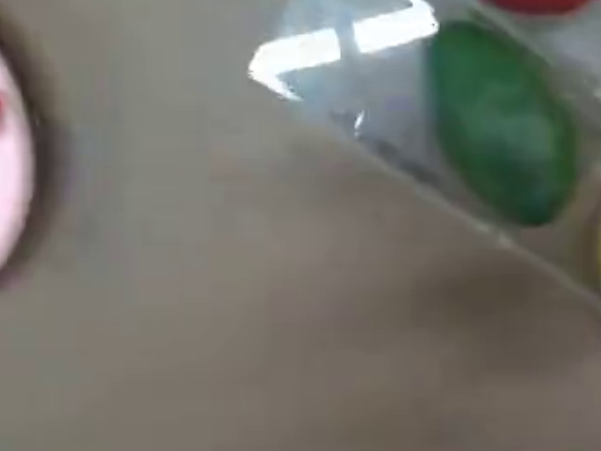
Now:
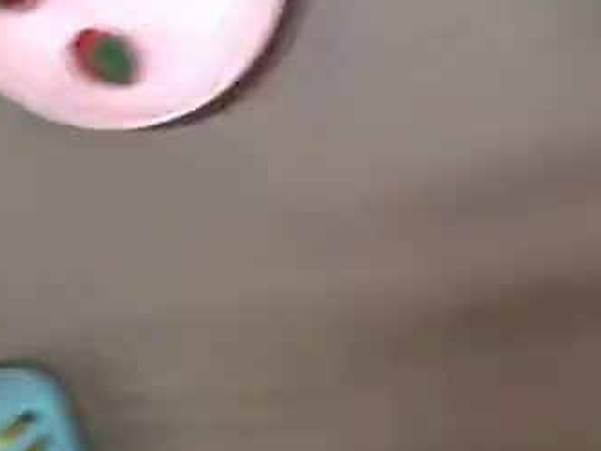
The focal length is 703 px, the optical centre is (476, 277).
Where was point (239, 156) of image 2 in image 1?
[4, 342]
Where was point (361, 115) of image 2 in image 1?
[132, 301]
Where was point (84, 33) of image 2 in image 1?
out of view
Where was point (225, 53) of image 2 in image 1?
out of view
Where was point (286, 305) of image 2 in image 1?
out of view
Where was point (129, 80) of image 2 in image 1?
out of view
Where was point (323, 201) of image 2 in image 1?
[98, 385]
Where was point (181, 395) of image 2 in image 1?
out of view
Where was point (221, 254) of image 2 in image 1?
out of view
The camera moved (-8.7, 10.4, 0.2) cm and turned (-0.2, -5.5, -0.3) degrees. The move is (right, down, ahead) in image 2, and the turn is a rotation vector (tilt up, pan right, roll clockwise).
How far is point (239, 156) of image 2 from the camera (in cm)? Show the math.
Same point in image 1: (4, 342)
Lens distortion: small
Without the rotation = (4, 342) rotated by (0.2, 5.5, 0.3) degrees = (96, 334)
Disparity in y = 334 - 156 = 178 px
Pixels from centre = 334 - 277 = 57 px
Depth = (focal length * move down - pixels from centre * move ahead) / disparity = (703 * 10.4 - 57 * 0.2) / 178 = (7311.2 - 11.4) / 178 = 7299.8 / 178 = 41.0 cm
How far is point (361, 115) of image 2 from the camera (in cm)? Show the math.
Same point in image 1: (132, 301)
Lens distortion: small
Without the rotation = (132, 301) rotated by (0.2, 5.5, 0.3) degrees = (212, 296)
Disparity in y = 296 - 115 = 181 px
Pixels from centre = 296 - 277 = 19 px
Depth = (focal length * move down - pixels from centre * move ahead) / disparity = (703 * 10.4 - 19 * 0.2) / 181 = (7311.2 - 3.8) / 181 = 7307.4 / 181 = 40.4 cm
